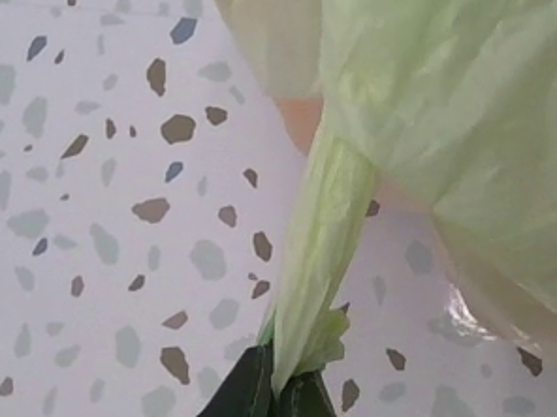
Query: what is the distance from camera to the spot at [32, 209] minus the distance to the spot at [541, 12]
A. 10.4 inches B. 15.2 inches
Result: A
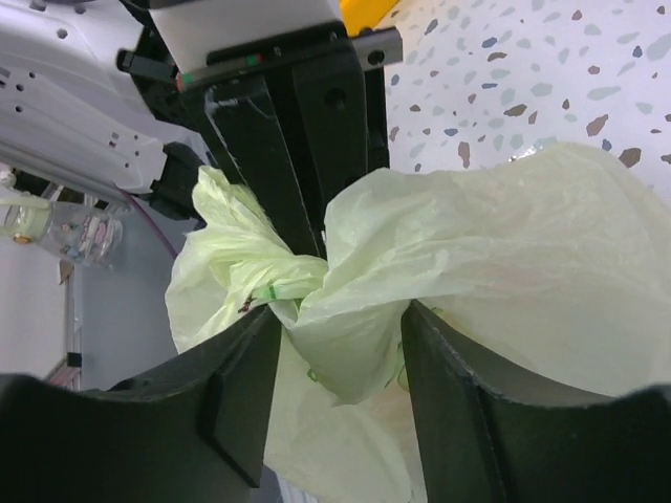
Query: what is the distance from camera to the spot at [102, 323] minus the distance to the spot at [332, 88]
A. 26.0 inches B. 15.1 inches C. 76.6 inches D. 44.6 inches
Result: A
